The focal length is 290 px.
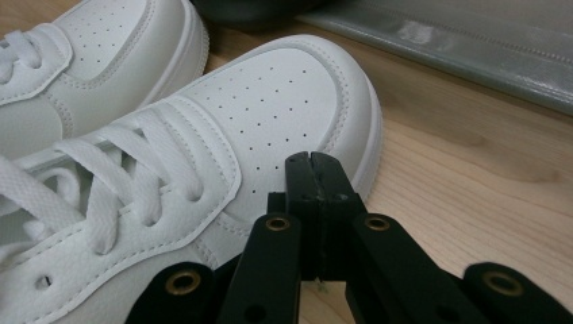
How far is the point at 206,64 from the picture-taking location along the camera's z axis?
219 mm

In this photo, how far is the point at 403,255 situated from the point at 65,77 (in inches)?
7.01

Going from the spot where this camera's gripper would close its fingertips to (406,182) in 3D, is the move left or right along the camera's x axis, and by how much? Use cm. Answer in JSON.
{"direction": "right", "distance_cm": 5.4}

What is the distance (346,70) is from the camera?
0.452 feet

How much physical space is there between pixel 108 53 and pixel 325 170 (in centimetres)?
14.4

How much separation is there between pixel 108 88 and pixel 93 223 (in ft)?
0.327

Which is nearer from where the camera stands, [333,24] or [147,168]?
[147,168]

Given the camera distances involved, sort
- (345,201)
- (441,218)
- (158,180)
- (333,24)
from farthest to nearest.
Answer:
(333,24), (441,218), (158,180), (345,201)

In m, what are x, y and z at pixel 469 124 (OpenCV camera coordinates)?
(0.098, -0.020, 0.155)

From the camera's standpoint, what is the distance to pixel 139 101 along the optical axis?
177mm

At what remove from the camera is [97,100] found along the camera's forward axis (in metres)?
0.162

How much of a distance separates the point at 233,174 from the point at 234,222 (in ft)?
0.062

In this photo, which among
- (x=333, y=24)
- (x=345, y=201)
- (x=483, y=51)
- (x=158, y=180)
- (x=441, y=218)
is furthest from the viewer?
(x=333, y=24)

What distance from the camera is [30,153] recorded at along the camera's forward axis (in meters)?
0.151

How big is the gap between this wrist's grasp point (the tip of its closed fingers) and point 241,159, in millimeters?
28

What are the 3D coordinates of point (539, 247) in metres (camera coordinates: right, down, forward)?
(0.111, 0.038, 0.128)

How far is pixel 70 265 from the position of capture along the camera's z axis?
0.088 meters

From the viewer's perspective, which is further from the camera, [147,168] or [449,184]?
[449,184]

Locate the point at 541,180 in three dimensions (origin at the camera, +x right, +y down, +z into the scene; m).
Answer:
(0.120, 0.009, 0.137)

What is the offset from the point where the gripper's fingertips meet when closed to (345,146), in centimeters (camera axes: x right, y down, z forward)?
(1.6, -1.3, 0.9)

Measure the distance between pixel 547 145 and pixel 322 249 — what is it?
0.454ft

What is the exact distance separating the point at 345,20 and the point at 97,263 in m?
0.189

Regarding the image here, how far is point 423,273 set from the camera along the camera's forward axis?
56 millimetres

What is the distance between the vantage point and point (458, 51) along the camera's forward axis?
167 mm

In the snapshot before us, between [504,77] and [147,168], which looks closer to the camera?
[147,168]

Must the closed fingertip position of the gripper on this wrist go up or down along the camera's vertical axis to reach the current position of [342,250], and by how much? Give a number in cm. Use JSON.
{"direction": "down", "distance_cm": 1.7}

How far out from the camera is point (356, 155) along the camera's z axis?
4.94 inches
